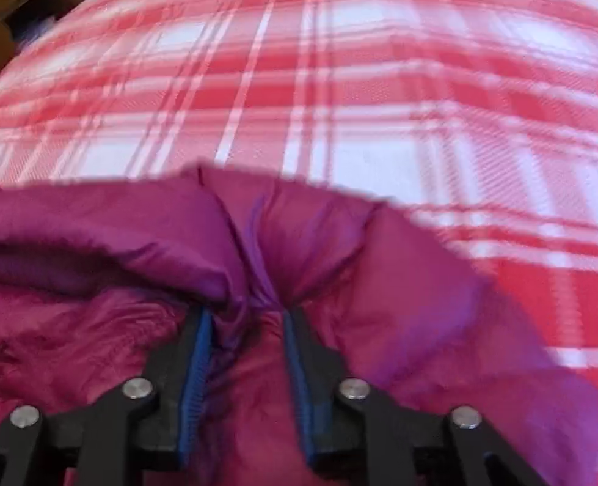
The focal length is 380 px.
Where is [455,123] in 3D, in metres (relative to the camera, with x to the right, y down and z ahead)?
(0.086, -0.062, 0.182)

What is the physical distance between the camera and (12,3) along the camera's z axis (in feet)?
3.354

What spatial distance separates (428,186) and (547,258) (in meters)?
0.064

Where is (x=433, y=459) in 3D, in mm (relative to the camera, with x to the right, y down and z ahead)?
(32, 49, 71)

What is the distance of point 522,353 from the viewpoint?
0.098 meters

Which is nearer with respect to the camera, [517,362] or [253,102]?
[517,362]

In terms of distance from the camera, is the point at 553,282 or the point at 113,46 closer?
the point at 553,282

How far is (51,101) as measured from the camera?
0.904 ft

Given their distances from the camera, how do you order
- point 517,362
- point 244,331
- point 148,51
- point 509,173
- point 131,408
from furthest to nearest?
point 148,51 → point 509,173 → point 244,331 → point 517,362 → point 131,408

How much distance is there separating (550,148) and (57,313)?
24.7 cm

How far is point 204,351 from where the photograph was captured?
100 millimetres

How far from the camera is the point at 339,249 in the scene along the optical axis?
129 millimetres

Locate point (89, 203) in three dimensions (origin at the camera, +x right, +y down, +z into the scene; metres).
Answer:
(-0.080, -0.015, 0.128)

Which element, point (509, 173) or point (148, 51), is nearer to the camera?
point (509, 173)

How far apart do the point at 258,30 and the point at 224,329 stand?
0.259 metres

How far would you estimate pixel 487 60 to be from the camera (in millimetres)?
213

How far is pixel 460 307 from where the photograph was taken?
10.9 cm

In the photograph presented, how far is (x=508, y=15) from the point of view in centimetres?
25.2

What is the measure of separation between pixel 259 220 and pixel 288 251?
16 mm

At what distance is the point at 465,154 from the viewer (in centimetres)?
16.9

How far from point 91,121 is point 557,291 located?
30.2cm

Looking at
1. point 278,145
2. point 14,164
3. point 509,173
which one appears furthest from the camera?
point 14,164

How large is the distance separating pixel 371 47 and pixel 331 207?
0.533 ft
